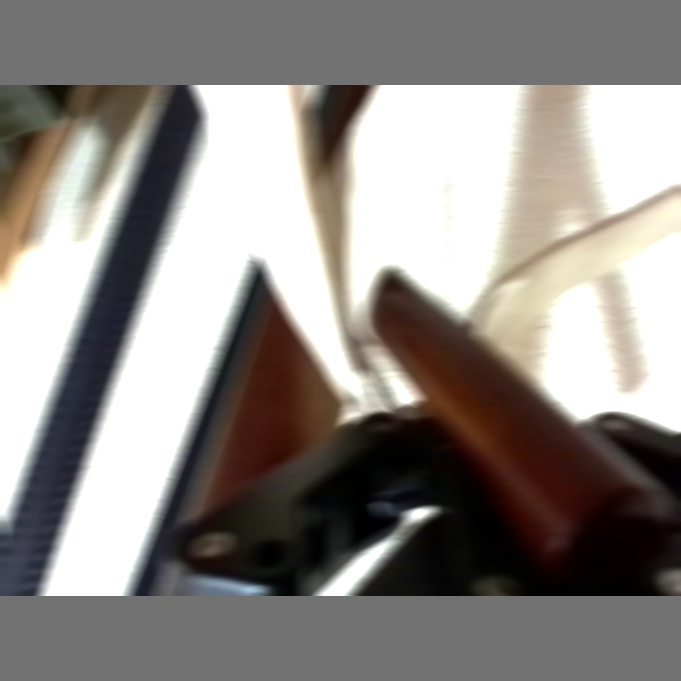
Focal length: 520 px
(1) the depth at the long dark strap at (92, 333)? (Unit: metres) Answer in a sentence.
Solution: The distance between the camera and the long dark strap at (92, 333) comes out to 0.180 meters.
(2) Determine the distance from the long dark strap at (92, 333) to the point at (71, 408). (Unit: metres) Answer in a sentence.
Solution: The distance of the long dark strap at (92, 333) from the point at (71, 408) is about 0.026 meters.
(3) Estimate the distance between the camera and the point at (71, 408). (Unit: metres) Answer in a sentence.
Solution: The camera depth at the point at (71, 408) is 0.174 meters.
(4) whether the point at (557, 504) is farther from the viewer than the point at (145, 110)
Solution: no
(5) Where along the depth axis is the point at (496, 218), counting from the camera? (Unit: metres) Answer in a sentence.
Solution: Along the camera's viewing axis, the point at (496, 218) is 0.417 meters out.
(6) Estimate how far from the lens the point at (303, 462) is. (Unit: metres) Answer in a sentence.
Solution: The depth of the point at (303, 462) is 0.108 meters.
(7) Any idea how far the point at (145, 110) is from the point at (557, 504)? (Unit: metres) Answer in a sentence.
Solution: The segment joining the point at (145, 110) and the point at (557, 504) has a length of 0.792 meters.
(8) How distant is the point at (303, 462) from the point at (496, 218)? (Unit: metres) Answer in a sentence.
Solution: The Euclidean distance from the point at (496, 218) to the point at (303, 462) measures 0.360 meters.
